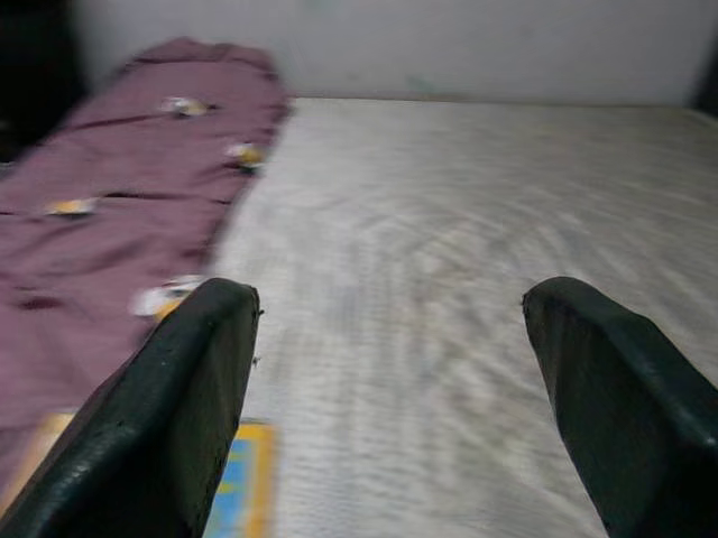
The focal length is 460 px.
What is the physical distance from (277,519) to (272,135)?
85.3 centimetres

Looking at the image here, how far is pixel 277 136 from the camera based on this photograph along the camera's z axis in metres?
1.074

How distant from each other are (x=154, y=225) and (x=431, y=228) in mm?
427

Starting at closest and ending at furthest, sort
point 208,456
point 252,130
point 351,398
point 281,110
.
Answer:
point 208,456 → point 351,398 → point 252,130 → point 281,110

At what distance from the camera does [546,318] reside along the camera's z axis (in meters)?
0.095

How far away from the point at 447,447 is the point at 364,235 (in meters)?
0.378

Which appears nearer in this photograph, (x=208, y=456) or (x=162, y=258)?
(x=208, y=456)

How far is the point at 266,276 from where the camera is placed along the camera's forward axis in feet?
2.079

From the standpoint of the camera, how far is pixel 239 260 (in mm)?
665

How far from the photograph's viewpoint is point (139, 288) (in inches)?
22.32

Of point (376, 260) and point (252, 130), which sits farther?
point (252, 130)

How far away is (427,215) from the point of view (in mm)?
783

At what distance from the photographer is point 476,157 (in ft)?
3.271

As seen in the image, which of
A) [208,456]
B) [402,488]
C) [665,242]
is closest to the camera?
[208,456]

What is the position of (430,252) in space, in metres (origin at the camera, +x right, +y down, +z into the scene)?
(0.107, -0.020, 0.692)

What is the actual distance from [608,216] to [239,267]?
0.633 meters

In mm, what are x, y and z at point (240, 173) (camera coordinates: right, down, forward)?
(-226, -176, 868)

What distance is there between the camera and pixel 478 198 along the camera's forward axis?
83.9 cm

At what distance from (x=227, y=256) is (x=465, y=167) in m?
0.537

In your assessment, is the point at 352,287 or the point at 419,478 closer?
the point at 419,478

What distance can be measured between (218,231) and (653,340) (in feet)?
2.245

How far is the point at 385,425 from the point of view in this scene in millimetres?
444

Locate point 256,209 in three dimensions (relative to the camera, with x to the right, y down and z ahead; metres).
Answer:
(-0.178, -0.098, 0.788)
